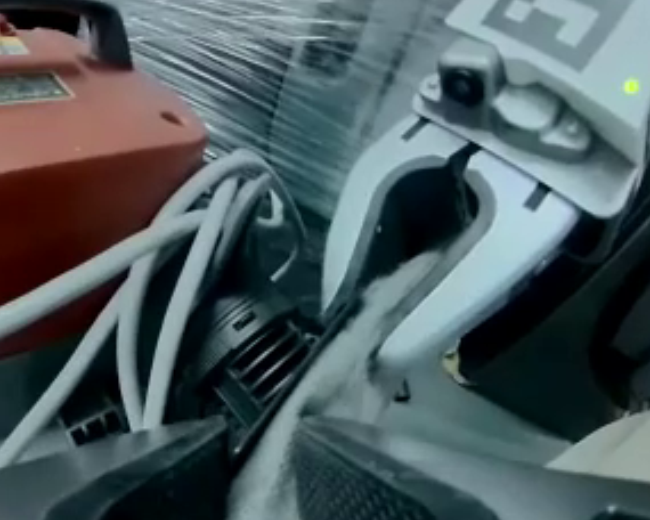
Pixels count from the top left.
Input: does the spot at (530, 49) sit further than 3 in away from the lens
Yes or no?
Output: yes
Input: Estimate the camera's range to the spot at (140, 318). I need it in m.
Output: 0.104
